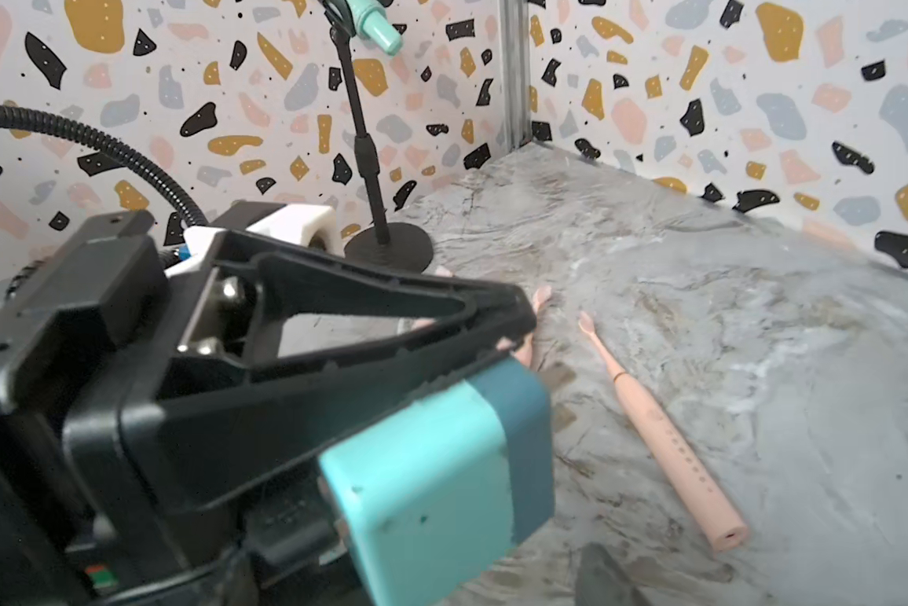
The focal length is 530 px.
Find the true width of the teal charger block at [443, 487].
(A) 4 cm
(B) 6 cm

A

